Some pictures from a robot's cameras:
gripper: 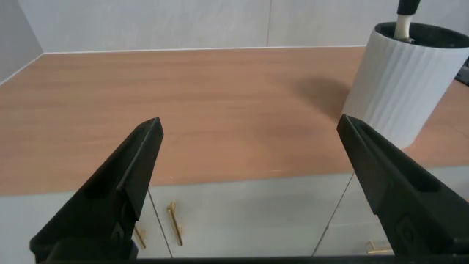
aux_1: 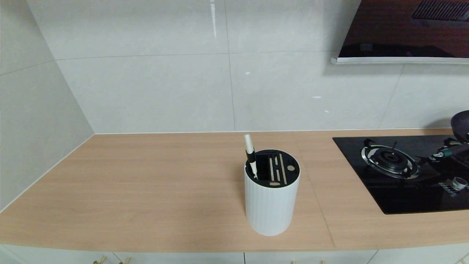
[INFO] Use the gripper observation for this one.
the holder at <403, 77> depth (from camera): 38.7 cm
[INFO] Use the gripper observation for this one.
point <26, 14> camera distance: 72.7 cm
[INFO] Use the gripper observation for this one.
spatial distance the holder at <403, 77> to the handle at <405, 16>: 9.2 cm
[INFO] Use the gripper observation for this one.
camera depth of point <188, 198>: 44.7 cm
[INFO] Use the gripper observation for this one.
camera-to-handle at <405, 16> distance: 36.6 cm
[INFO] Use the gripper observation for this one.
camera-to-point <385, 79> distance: 40.6 cm
